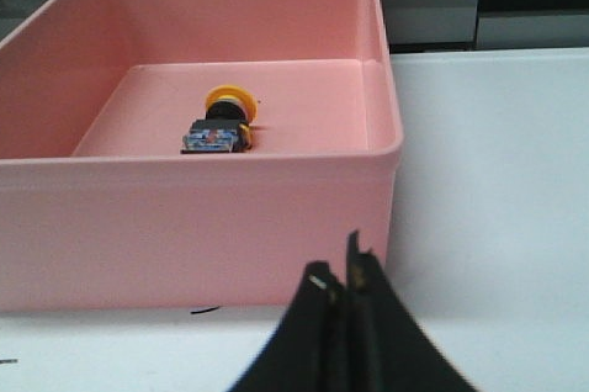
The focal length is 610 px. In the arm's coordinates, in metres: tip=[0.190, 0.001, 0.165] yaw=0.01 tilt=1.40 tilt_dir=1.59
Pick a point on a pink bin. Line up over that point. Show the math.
Pink bin: pixel (178, 216)
Where the gripper would land: below the image
Gap right in the image ≈ -0.082 m
Gap up in the image ≈ 0.143 m
Image right, in the arm's axes = (cos(yaw), sin(yaw)) = (cos(0.01), sin(0.01)) = (1.000, 0.010)
Image up, in the arm's axes = (-sin(yaw), cos(yaw)) = (-0.010, 1.000)
Move = gap right × image right + gap up × image up = -0.082 × (1.000, 0.010) + 0.143 × (-0.010, 1.000) = (-0.083, 0.142) m
Target = tip + move = (0.190, 0.001) + (-0.083, 0.142) = (0.107, 0.143) m
Distance to move = √((-0.083)² + 0.142²) = 0.164 m
Lined up already (within 0.02 m)? 0.164 ≥ 0.02, so no
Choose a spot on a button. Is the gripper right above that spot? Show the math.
Button: pixel (222, 122)
Where the gripper would land: below the image
Gap right in the image ≈ -0.089 m
Gap up in the image ≈ 0.286 m
Image right, in the arm's axes = (cos(yaw), sin(yaw)) = (cos(0.01), sin(0.01)) = (1.000, 0.010)
Image up, in the arm's axes = (-sin(yaw), cos(yaw)) = (-0.010, 1.000)
Move = gap right × image right + gap up × image up = -0.089 × (1.000, 0.010) + 0.286 × (-0.010, 1.000) = (-0.092, 0.285) m
Target = tip + move = (0.190, 0.001) + (-0.092, 0.285) = (0.098, 0.286) m
Distance to move = √((-0.092)² + 0.285²) = 0.299 m
Lined up (within 0.02 m)? 0.299 ≥ 0.02, so no
